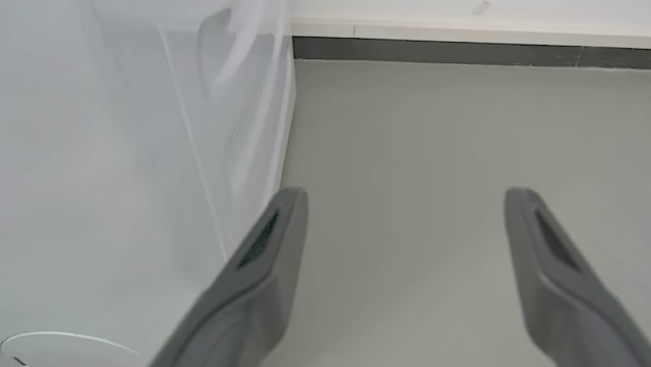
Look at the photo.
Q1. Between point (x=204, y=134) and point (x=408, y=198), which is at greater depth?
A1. Point (x=408, y=198).

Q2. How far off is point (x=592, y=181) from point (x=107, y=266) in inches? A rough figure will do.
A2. 24 inches.

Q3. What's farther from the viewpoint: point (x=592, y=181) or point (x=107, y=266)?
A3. Point (x=592, y=181).

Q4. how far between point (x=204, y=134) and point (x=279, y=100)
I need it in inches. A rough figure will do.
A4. 13 inches.

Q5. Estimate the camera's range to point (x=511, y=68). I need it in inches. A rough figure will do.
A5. 34 inches.

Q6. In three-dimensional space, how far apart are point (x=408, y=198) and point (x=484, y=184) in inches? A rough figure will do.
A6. 4 inches.

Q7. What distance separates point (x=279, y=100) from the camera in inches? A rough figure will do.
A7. 26 inches.

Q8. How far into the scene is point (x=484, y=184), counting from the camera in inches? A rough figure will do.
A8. 26 inches.

